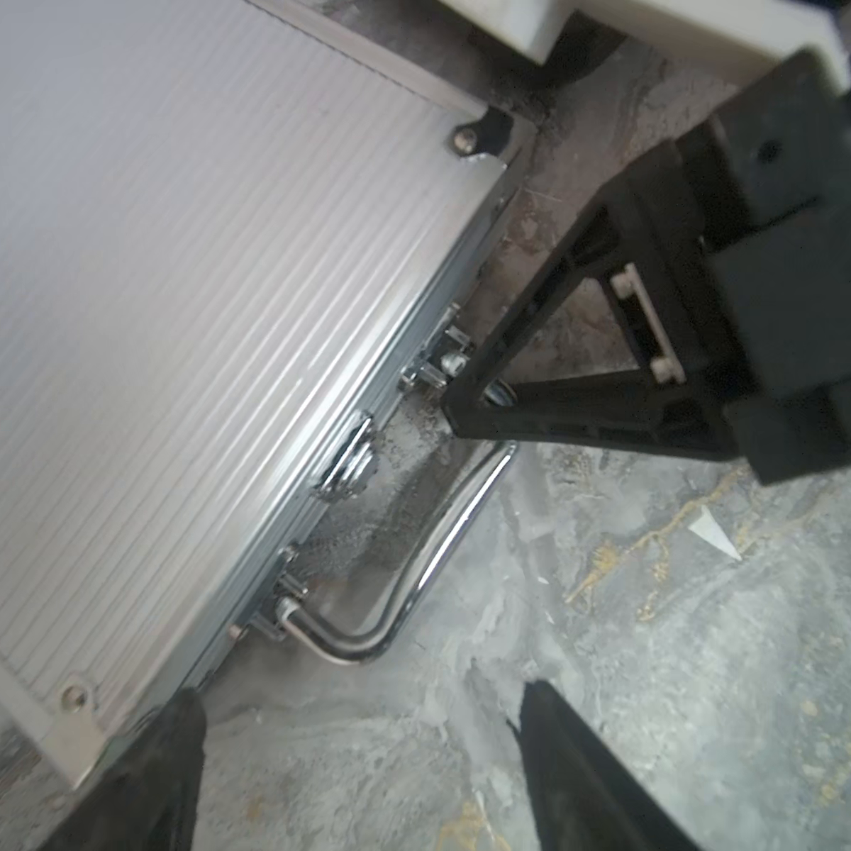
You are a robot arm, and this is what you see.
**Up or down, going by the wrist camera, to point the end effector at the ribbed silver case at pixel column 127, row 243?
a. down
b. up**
b. up

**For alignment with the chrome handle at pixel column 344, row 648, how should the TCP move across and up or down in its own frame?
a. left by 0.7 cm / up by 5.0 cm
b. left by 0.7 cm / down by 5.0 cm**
b. left by 0.7 cm / down by 5.0 cm

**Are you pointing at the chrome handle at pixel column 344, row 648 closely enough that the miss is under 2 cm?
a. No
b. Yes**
a. No

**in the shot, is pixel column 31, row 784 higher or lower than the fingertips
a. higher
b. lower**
b. lower

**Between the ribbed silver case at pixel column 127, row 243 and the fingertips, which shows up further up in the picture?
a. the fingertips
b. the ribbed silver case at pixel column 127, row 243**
b. the ribbed silver case at pixel column 127, row 243

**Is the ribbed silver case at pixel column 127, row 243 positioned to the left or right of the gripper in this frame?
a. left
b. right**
a. left

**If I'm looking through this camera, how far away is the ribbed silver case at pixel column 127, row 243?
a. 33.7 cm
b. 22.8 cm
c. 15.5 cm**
c. 15.5 cm

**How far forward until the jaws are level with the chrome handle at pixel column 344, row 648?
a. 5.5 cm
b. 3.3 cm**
a. 5.5 cm

